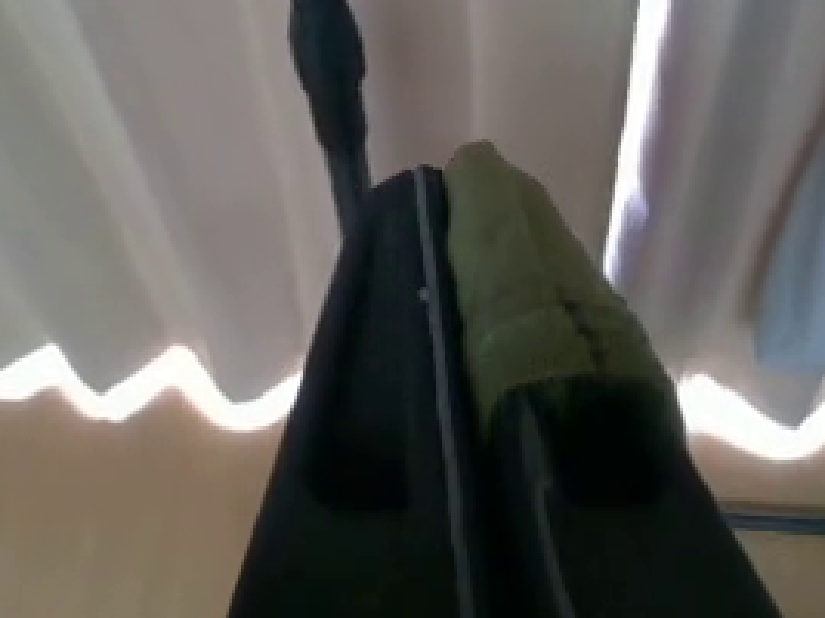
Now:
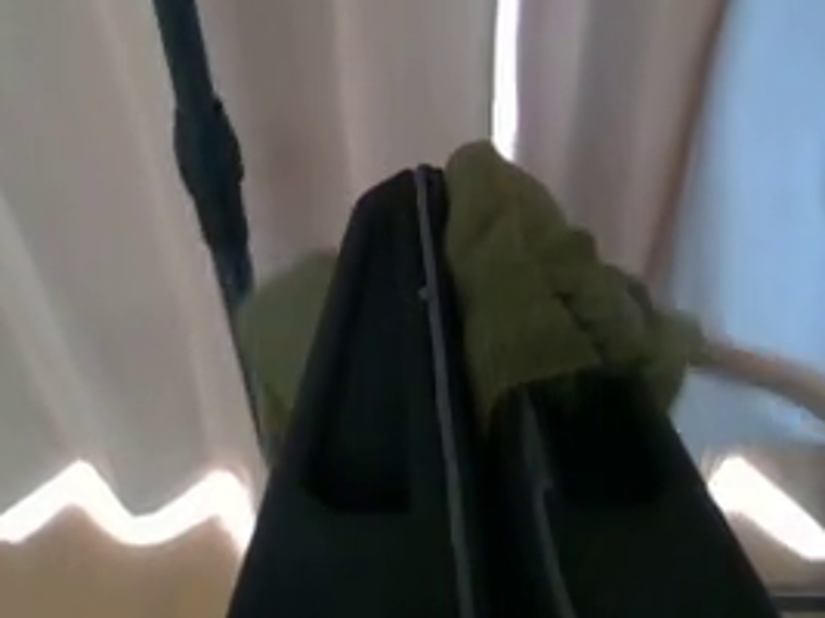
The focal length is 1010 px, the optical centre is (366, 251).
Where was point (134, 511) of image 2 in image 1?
[232, 397]
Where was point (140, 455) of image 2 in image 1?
[239, 343]
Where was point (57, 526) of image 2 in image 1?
[157, 408]
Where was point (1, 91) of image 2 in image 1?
out of view
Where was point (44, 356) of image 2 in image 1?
[147, 243]
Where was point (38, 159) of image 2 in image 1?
[143, 41]
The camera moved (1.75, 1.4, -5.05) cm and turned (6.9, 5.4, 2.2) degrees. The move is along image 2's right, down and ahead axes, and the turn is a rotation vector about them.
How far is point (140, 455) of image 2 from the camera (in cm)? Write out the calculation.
Same point in image 1: (239, 343)
Lens distortion: small
Without the rotation = (239, 343) rotated by (-6.9, -5.4, -2.2) degrees = (144, 477)
Shift in y = 477 - 455 = 22 px
Pixels from centre = 477 - 251 = 226 px
Depth = (focal length * move down - pixels from centre * move ahead) / shift = (1010 * 1.4 - 226 * (-5.05)) / 22 = (1414 - (-1141.3)) / 22 = 2555.3 / 22 = 116.2 cm
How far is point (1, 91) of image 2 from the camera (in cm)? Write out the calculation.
Same point in image 1: out of view, so can't triangulate
Depth ≈ 74.8 cm
